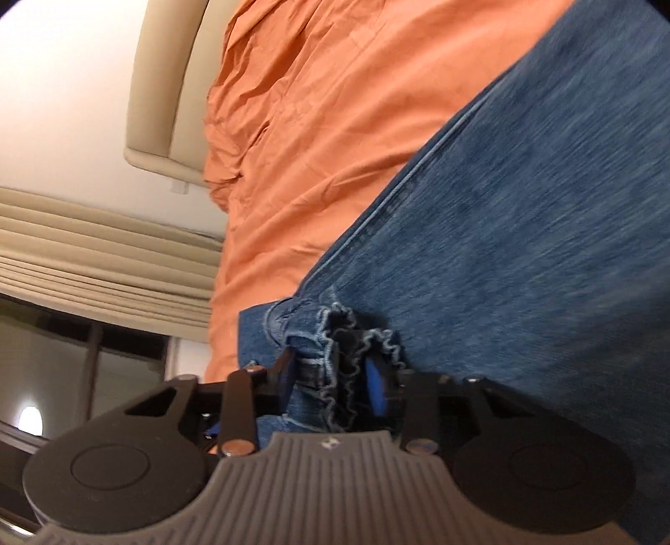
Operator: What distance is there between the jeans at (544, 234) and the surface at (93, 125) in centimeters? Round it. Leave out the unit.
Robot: 170
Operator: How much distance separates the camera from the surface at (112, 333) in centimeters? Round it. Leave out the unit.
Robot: 151
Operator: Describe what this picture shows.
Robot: A black and grey gripper is pinching a bunched part of a blue denim garment on orange fabric, with a beige padded headboard, a pale curtain and a dark window in the background.
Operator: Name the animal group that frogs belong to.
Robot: Frogs are amphibians.
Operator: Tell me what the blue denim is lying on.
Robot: The blue denim is lying on an orange sheet or cover.
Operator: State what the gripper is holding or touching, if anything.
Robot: The gripper is holding a bunched-up part of a blue denim garment.
